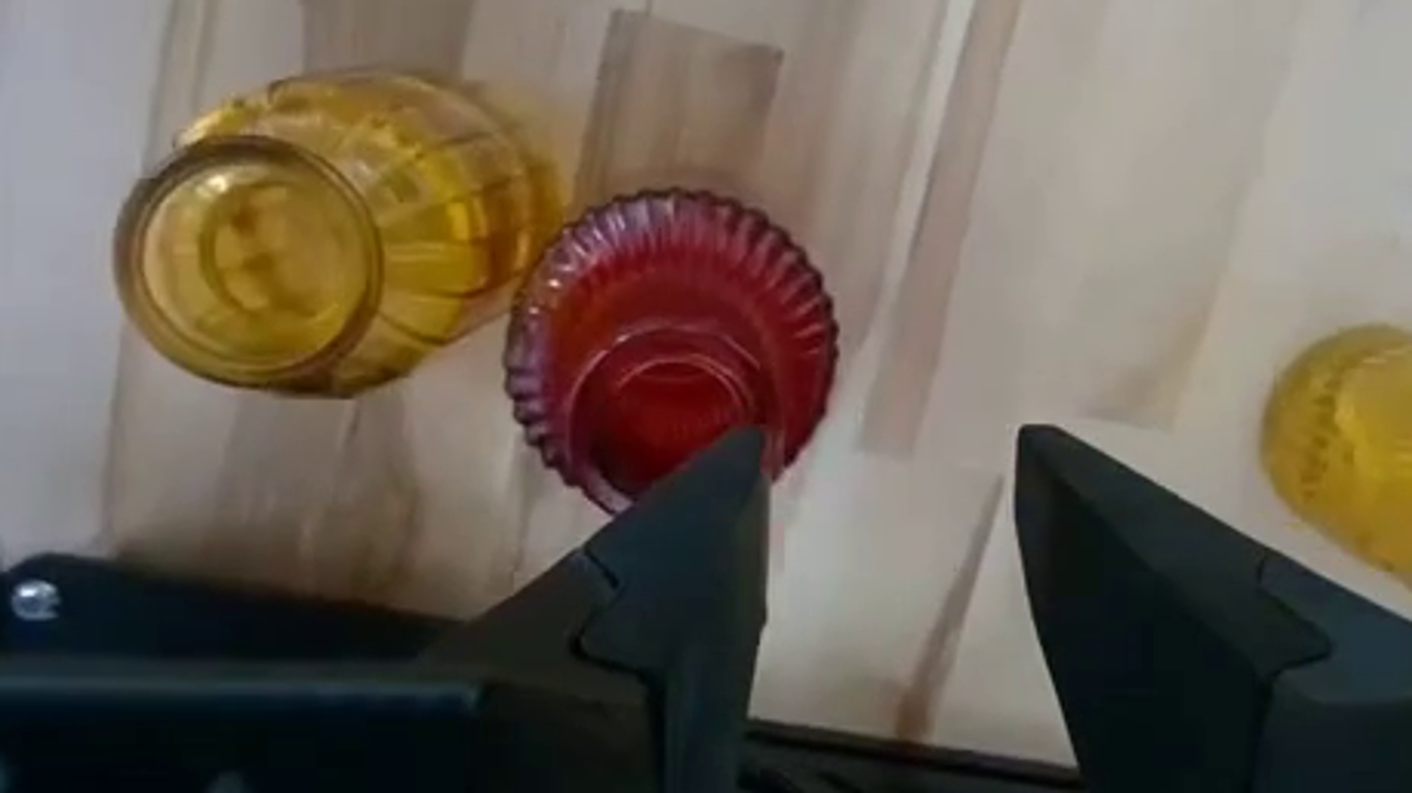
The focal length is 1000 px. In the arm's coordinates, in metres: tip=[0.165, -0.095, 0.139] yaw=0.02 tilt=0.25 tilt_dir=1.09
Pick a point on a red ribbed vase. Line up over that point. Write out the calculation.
Red ribbed vase: at (672, 336)
Spot straight below the gripper: (784, 294)
Gap right in the picture ≈ -0.026 m
Gap up in the picture ≈ 0.010 m (measured in the arm's xy plane; from this camera angle, the point appears below the landing spot)
Picture right, in the arm's axes = (cos(yaw), sin(yaw)) = (cos(0.02), sin(0.02)) = (1.000, 0.020)
Picture up, in the arm's axes = (-sin(yaw), cos(yaw)) = (-0.020, 1.000)
Move = gap right · picture right + gap up · picture up = -0.026 · (1.000, 0.020) + 0.010 · (-0.020, 1.000) = (-0.026, 0.009) m
Target = tip + move = (0.165, -0.095) + (-0.026, 0.009) = (0.139, -0.086) m
Length of the move = √((-0.026)² + 0.009²) = 0.028 m
Lined up before moving (within 0.02 m)? 0.028 ≥ 0.02, so no
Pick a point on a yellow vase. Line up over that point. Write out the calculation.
Yellow vase: at (321, 232)
Spot straight below the gripper: (784, 294)
Gap right in the picture ≈ -0.078 m
Gap up in the picture ≈ 0.024 m
Picture right, in the arm's axes = (cos(yaw), sin(yaw)) = (cos(0.02), sin(0.02)) = (1.000, 0.020)
Picture up, in the arm's axes = (-sin(yaw), cos(yaw)) = (-0.020, 1.000)
Move = gap right · picture right + gap up · picture up = -0.078 · (1.000, 0.020) + 0.024 · (-0.020, 1.000) = (-0.078, 0.022) m
Target = tip + move = (0.165, -0.095) + (-0.078, 0.022) = (0.087, -0.073) m
Length of the move = √((-0.078)² + 0.022²) = 0.081 m
Lined up before moving (within 0.02 m)? 0.081 ≥ 0.02, so no
